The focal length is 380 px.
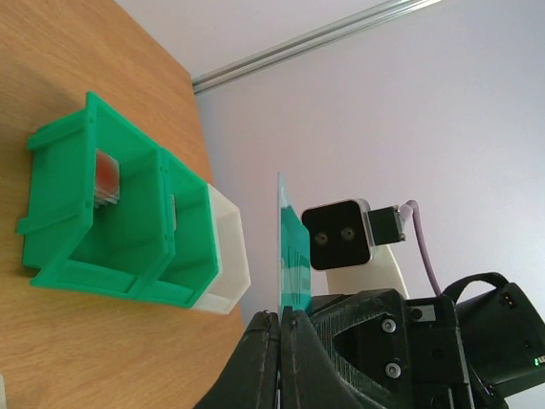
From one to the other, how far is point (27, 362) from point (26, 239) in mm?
102

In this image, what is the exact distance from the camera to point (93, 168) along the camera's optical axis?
13.12 inches

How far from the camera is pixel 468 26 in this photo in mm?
754

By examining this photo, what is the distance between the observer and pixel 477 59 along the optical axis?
2.427ft

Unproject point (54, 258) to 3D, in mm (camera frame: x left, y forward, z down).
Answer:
(176, 303, 43)

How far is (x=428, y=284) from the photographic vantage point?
2.268ft

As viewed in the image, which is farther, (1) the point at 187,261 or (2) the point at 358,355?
(1) the point at 187,261

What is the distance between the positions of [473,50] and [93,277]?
31.30 inches

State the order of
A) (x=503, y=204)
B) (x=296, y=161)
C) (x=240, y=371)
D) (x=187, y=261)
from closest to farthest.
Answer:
(x=240, y=371) → (x=187, y=261) → (x=503, y=204) → (x=296, y=161)

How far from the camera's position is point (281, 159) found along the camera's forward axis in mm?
818

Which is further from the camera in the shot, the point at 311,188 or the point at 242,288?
the point at 311,188

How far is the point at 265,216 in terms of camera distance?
0.804 metres

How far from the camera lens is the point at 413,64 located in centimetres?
77.4

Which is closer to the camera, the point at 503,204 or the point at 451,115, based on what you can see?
the point at 503,204

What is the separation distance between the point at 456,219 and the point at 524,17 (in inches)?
16.90

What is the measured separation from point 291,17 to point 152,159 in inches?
19.58

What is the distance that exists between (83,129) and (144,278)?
0.533 ft

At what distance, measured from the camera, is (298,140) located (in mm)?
816

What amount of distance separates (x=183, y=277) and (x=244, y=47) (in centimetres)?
55.2

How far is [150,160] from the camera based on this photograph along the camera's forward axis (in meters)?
0.450

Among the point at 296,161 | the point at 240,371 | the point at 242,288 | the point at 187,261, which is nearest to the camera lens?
the point at 240,371

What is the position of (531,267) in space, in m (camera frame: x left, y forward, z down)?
(-0.460, 0.656, 0.112)

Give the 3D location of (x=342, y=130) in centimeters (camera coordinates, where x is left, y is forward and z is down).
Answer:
(-15.0, 79.4, -15.7)
